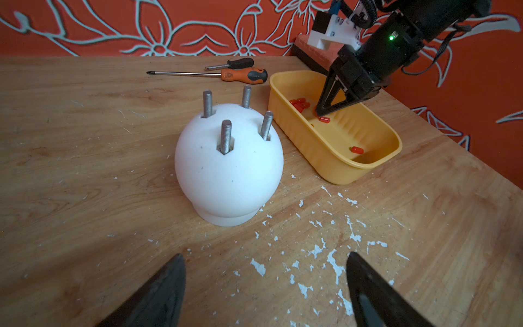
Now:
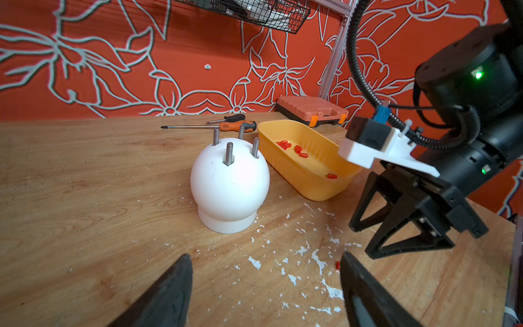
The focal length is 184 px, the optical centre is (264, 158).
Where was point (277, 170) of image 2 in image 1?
[291, 139]
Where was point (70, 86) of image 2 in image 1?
[18, 7]
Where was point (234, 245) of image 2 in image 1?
[234, 243]
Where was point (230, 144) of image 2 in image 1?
[228, 123]
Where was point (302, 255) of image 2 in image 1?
[316, 257]
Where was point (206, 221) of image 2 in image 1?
[199, 212]
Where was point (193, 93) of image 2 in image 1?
[187, 25]
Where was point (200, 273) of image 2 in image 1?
[191, 281]
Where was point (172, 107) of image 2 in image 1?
[161, 44]
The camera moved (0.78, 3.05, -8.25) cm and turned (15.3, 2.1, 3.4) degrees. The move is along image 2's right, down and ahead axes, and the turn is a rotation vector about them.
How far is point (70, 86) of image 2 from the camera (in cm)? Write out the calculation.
Same point in image 1: (18, 7)
Lens distortion: small, but non-square pixels can throw off triangulation
Depth ~ 42.4 cm
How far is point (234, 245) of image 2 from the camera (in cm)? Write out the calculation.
Same point in image 1: (234, 243)
Lens distortion: small
With the camera's turn undone = (234, 243) rotated by (-15.3, -2.1, -3.4) degrees = (228, 316)
Shift in y = 316 - 245 = 71 px
Pixels from centre = 316 - 158 = 158 px
Depth = (focal length * move down - pixels from centre * move ahead) / shift = (184 * 3.05 - 158 * (-8.25)) / 71 = (561.2 - (-1303.5)) / 71 = 1864.7 / 71 = 26.3 cm
